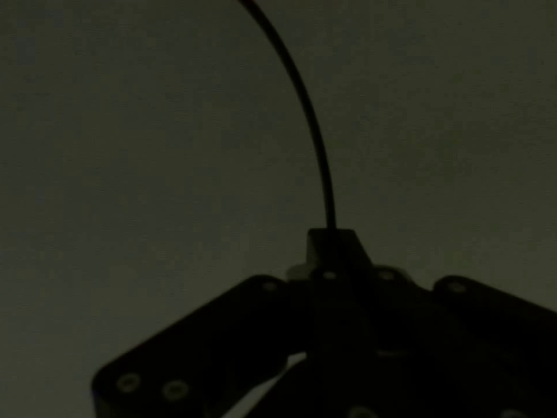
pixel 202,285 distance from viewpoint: 22.0 centimeters
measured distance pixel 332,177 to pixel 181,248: 8.0 centimeters
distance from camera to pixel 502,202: 21.2 centimeters
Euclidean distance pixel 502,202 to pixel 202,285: 15.4 centimeters
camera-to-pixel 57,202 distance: 18.8 centimeters
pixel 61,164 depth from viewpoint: 17.9 centimeters
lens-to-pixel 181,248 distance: 20.7 centimeters
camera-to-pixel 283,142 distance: 18.5 centimeters
